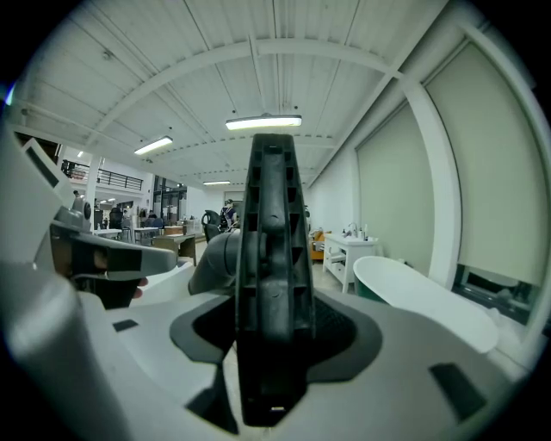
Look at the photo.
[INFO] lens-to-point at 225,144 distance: 2.68 metres.
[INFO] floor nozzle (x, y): 269,215
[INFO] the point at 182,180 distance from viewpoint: 4.27 metres.
